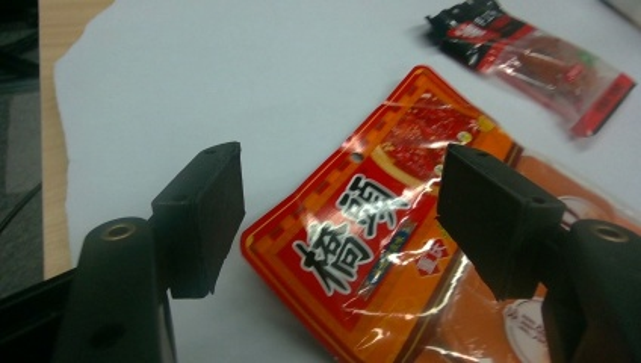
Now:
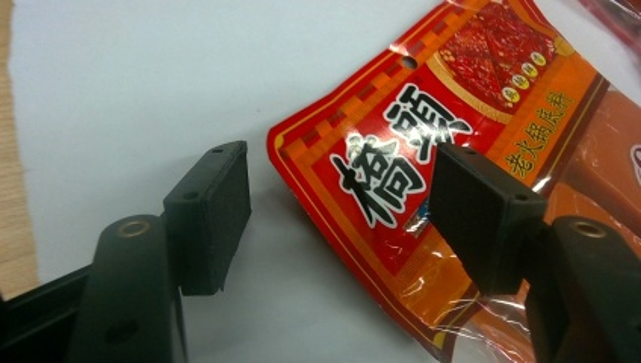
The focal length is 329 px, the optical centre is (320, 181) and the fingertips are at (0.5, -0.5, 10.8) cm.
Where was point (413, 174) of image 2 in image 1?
[362, 248]
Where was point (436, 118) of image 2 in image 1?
[379, 200]
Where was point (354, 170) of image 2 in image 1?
[314, 251]
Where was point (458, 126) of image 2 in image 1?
[398, 203]
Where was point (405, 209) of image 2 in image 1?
[357, 277]
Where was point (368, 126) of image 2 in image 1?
[324, 214]
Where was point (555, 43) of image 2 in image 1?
[479, 121]
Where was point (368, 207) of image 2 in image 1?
[326, 280]
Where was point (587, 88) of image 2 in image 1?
[505, 156]
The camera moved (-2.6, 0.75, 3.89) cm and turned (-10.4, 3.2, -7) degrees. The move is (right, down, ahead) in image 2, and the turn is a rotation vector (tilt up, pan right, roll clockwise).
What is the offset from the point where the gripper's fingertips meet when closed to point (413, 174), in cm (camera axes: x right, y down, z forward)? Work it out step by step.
In image 1: (362, 248)
Lens distortion: small
With the camera's turn undone = (362, 248) rotated by (10.4, -3.2, 7) degrees = (338, 191)
Parallax in x = 338 - 413 = -75 px
Pixels from centre = 338 - 320 = 18 px
Depth = (focal length * move right - pixels from centre * move ahead) / parallax = (329 * (-2.6) - 18 * 3.89) / (-75) = (-855.4 - 70.02) / (-75) = -925.42 / (-75) = 12.3 cm
Right of the camera = (x - centre x) * depth / focal length = (413 - 320) * 12.3 / 329 = 3.5 cm
Down from the camera = (y - centre y) * depth / focal length = (174 - 181) * 12.3 / 329 = -0.3 cm
Offset = (right, down, depth) - fingertips = (3.5, -0.3, 12.3) - (0.5, -0.5, 10.8) = (3.0, 0.2, 1.5) cm
Between the fingers? maybe
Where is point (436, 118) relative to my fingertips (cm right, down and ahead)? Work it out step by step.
In image 1: (379, 200)
Lens distortion: small
With the camera's turn undone = (379, 200) rotated by (10.4, -3.2, 7) degrees = (361, 146)
Parallax in x = 361 - 436 = -75 px
Pixels from centre = 361 - 320 = 41 px
Depth = (focal length * move right - pixels from centre * move ahead) / parallax = (329 * (-2.6) - 41 * 3.89) / (-75) = (-855.4 - 159.49) / (-75) = -1014.89 / (-75) = 13.5 cm
Right of the camera = (x - centre x) * depth / focal length = (436 - 320) * 13.5 / 329 = 4.8 cm
Down from the camera = (y - centre y) * depth / focal length = (118 - 181) * 13.5 / 329 = -2.6 cm
Offset = (right, down, depth) - fingertips = (4.8, -2.6, 13.5) - (0.5, -0.5, 10.8) = (4.3, -2.1, 2.7) cm
Between the fingers? no
